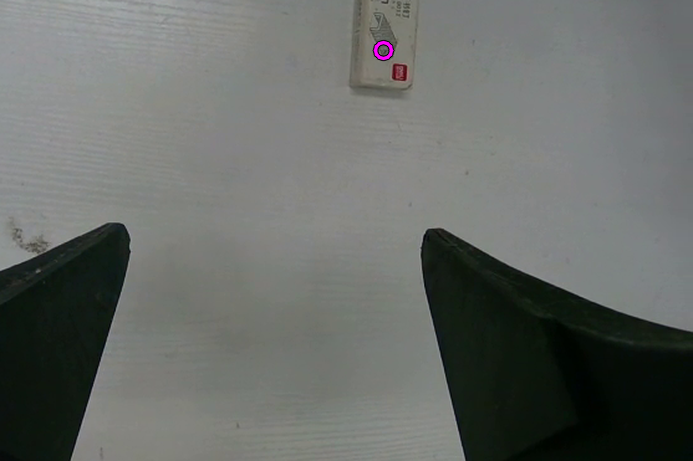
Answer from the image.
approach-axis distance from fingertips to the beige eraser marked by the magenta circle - 12.6cm
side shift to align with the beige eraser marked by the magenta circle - right by 5.2cm
